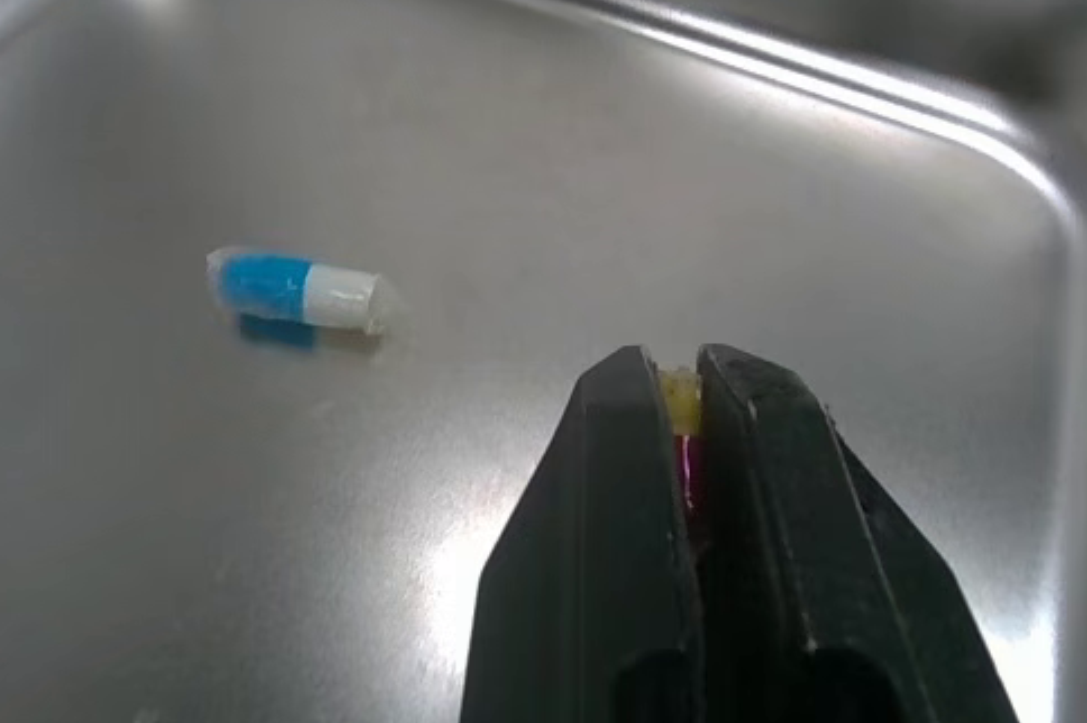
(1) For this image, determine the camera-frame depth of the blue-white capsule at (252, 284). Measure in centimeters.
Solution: around 10.6 cm
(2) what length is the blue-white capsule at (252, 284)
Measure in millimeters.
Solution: around 23 mm
